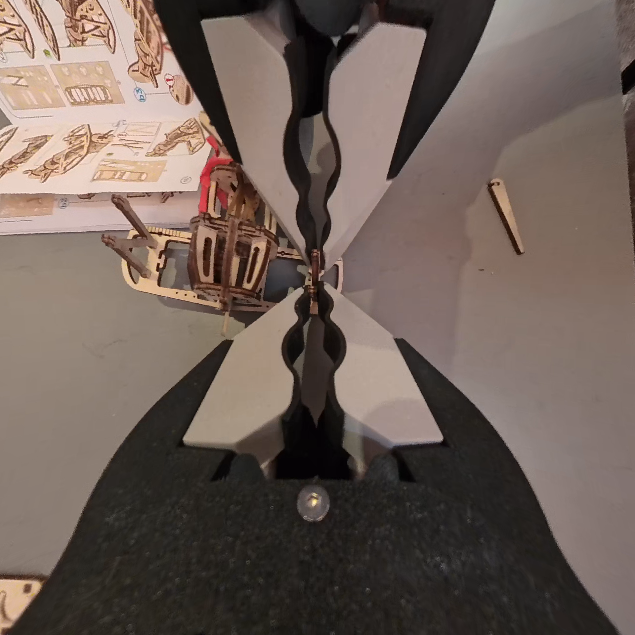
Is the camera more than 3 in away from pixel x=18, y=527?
yes
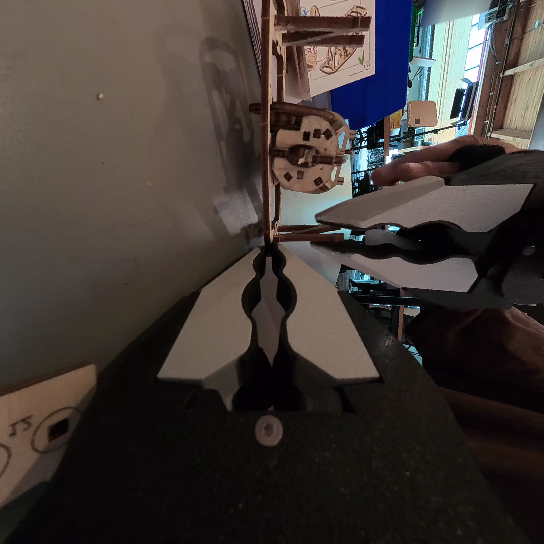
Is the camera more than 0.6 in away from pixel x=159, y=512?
yes
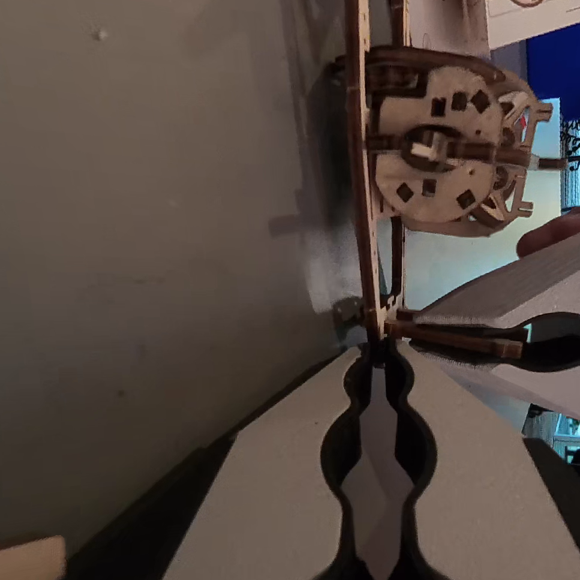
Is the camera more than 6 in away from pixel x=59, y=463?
no
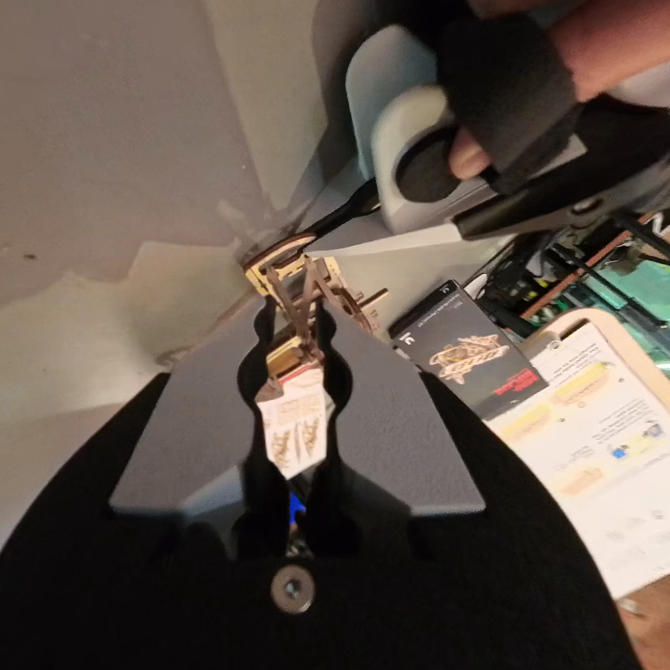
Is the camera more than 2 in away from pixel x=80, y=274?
yes
